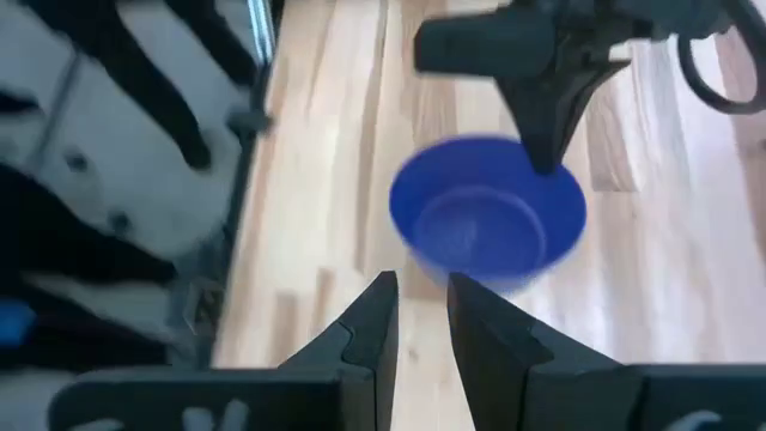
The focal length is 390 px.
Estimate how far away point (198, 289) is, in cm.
35.6
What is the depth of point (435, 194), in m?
0.28
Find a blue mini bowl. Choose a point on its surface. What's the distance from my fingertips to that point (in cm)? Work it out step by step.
Where the fingertips would meet: pixel (422, 284), depth ≈ 10.9 cm
Blue mini bowl: pixel (487, 216), depth ≈ 27.1 cm
Forward = object depth - fingertip depth = 27.1 - 10.9 = 16.2 cm
Right of the fingertips ≈ 6.1 cm
Down from the fingertips ≈ -2.0 cm
Total distance = √(forward² + right² + down²) = √(16.2² + 6.1² + (-2.0)²) = 17.4 cm
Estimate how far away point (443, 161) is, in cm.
27.7
